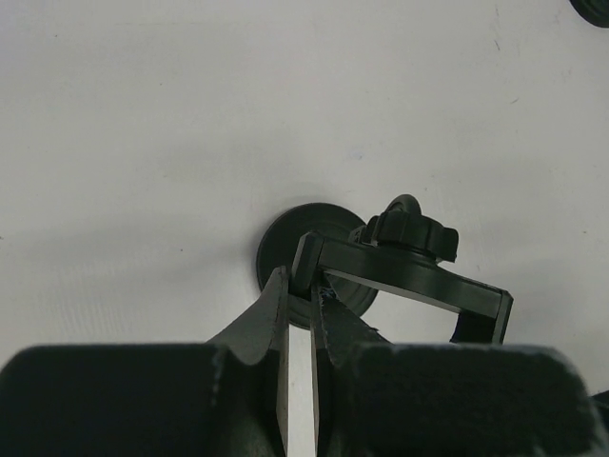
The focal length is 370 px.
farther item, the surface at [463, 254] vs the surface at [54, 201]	The surface at [463, 254].
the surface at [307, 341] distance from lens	13.6 in.
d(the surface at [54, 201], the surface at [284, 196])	7.6 in.
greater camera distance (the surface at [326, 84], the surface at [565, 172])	The surface at [565, 172].
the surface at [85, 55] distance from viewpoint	12.6 in.
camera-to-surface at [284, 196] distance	13.9 in.
